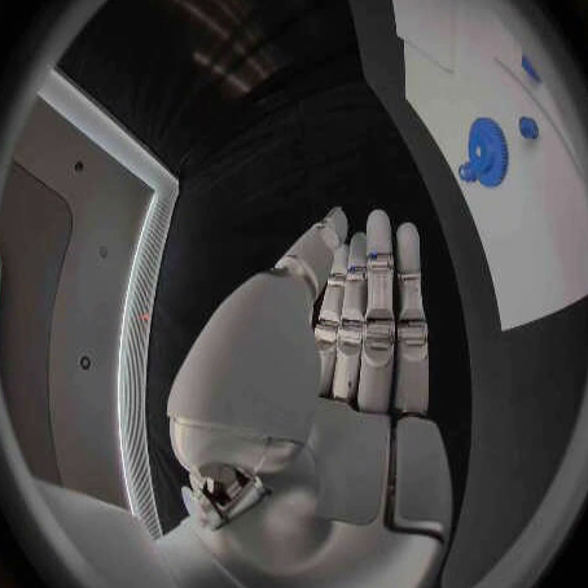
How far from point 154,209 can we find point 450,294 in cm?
220.8

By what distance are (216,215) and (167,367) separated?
97.4 centimetres

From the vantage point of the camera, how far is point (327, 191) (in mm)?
749

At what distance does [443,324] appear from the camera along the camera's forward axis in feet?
1.41

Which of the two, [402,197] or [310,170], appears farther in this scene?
[310,170]

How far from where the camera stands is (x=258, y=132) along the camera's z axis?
3.518 ft

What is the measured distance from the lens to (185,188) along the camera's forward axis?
4.774ft

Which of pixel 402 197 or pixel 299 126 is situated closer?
pixel 402 197

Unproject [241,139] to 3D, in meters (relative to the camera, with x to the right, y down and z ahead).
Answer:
(-0.417, -0.979, 1.153)

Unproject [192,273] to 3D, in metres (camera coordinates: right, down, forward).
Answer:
(-0.706, -0.113, 1.101)

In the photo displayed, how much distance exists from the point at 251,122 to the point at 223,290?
1.07 m

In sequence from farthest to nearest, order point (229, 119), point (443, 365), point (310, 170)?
1. point (229, 119)
2. point (310, 170)
3. point (443, 365)

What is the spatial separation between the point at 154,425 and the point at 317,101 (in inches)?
94.18

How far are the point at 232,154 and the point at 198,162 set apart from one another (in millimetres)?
569

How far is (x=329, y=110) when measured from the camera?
82.5 centimetres

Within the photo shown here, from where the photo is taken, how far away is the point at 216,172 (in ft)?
3.98

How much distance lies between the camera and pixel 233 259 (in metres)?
0.93

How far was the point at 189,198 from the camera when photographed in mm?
1352

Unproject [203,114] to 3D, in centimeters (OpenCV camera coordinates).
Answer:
(-73.0, -115.9, 103.1)

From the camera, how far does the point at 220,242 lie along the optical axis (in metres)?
1.01

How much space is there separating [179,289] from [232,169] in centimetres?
81.2

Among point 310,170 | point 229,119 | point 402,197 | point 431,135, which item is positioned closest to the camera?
point 431,135

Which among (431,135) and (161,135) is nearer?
(431,135)
